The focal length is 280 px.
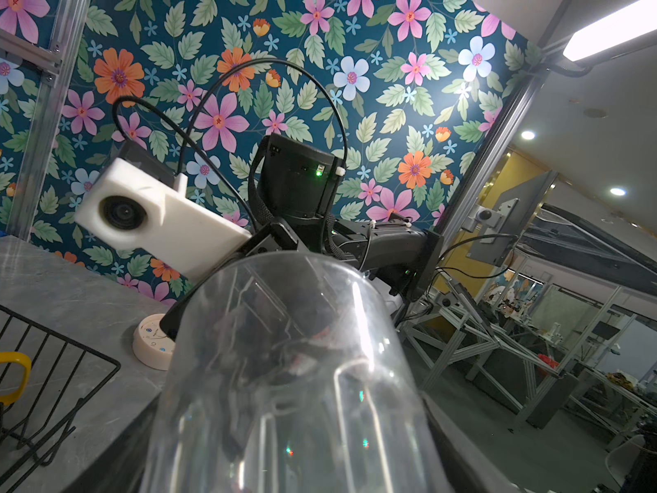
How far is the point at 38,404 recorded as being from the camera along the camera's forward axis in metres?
0.333

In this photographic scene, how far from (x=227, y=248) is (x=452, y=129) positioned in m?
0.746

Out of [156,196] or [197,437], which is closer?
[197,437]

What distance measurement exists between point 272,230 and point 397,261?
206 mm

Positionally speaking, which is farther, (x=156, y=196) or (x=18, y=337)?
(x=18, y=337)

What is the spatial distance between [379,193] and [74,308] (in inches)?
29.29

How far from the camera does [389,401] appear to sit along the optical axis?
0.218 ft

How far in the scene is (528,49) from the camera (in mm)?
732

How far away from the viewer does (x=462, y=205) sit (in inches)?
30.59

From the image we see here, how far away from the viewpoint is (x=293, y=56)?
0.657 metres

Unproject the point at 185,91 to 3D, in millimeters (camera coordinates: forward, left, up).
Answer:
(634, 351, 353)

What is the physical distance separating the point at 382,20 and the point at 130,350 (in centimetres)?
87.1

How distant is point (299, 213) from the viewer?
23.0cm

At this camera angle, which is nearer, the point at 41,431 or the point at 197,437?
the point at 197,437

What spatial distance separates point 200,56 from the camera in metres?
0.625

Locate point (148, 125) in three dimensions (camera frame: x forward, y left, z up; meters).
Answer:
(0.636, 0.450, 0.283)

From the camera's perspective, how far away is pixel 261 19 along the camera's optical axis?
2.064 ft
